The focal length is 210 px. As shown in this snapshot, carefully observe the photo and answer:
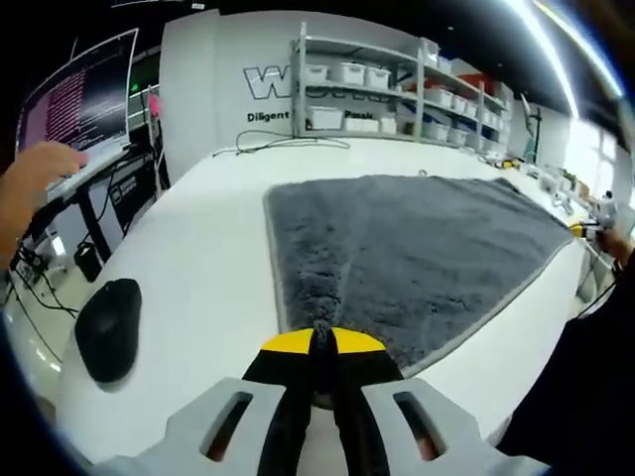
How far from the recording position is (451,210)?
0.28 m

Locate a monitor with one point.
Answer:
(80, 99)

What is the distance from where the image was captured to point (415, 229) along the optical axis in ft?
0.76

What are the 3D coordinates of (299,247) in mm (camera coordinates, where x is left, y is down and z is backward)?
(22, 10, -202)

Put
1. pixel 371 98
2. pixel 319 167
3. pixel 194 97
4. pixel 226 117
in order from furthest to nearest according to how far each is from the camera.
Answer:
pixel 371 98 > pixel 226 117 > pixel 194 97 > pixel 319 167

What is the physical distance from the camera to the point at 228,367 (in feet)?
0.33

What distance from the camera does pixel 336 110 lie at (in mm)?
2148

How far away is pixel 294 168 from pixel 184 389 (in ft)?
1.55

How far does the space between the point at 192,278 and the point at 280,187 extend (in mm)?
222

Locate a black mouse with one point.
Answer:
(107, 342)

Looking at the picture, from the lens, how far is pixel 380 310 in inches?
5.44

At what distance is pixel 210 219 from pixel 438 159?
0.84 meters

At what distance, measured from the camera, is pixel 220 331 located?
12.2 cm

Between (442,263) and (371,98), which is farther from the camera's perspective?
(371,98)

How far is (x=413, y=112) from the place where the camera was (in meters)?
2.70

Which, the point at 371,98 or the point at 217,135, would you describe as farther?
the point at 371,98

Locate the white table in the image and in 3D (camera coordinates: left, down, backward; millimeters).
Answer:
[198,258], at (126, 22, -188)

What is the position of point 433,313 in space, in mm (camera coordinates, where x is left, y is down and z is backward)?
(-82, 56, -132)

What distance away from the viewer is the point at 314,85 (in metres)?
1.75

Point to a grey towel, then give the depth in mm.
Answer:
(416,248), 201 mm

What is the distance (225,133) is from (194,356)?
8.997 ft
